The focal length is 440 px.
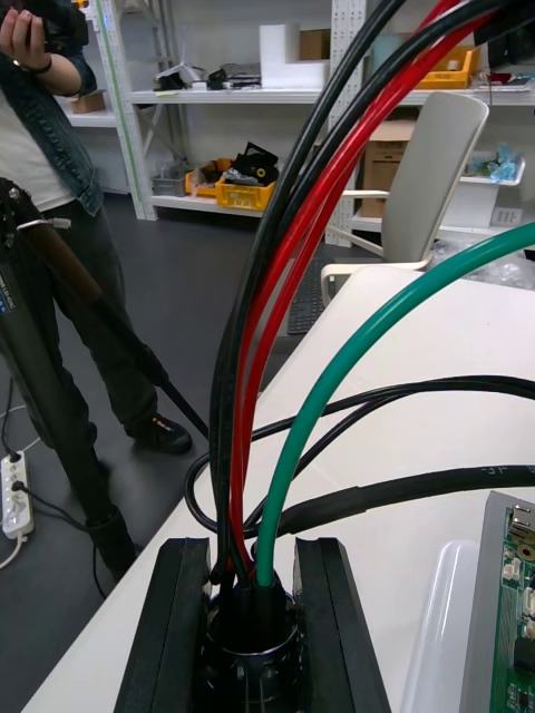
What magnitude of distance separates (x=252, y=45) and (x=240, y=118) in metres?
0.423

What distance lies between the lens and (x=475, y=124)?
33.15 inches

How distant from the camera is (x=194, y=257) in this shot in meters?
2.609

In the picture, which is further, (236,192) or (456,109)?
(236,192)

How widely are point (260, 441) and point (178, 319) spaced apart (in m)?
1.596

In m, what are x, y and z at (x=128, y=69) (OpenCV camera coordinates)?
(-0.848, -1.795, 2.717)

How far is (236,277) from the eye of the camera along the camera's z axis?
236.3cm

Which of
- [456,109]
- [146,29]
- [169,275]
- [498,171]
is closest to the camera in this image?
[456,109]

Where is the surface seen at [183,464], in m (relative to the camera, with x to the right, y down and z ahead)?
(-0.243, 0.331, 1.324)

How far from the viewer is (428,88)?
6.800 ft

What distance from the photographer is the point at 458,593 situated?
0.300 m

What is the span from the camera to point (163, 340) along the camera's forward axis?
1.917 metres

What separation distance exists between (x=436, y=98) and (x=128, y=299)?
164.6cm

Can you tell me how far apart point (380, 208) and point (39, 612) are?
8.102 ft

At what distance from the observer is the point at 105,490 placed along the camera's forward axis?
0.627 metres

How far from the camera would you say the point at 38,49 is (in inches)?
30.25

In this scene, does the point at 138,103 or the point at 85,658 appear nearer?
the point at 85,658
